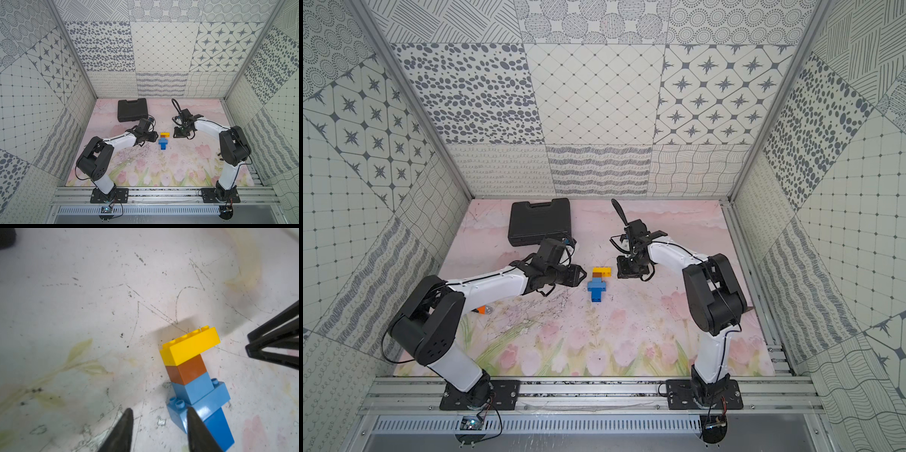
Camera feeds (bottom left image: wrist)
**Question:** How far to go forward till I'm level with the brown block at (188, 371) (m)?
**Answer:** 0.04 meters

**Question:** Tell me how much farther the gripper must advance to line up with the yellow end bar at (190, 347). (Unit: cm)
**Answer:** 6 centimeters

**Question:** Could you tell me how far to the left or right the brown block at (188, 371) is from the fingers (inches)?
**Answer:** 1 inch to the right

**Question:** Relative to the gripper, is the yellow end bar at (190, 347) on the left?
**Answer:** No

